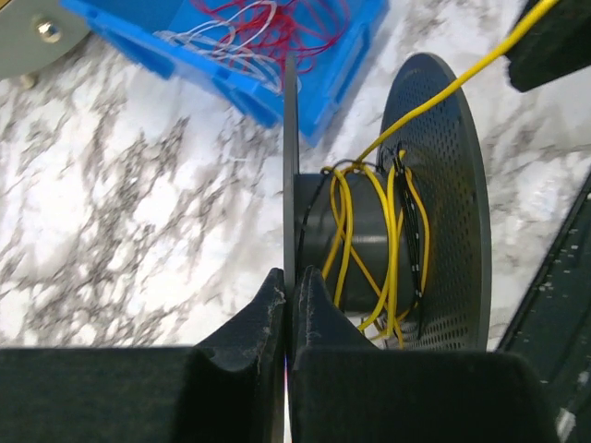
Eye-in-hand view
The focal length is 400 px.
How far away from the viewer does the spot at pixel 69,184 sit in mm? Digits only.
463
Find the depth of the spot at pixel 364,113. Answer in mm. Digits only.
394
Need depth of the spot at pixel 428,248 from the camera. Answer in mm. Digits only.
170
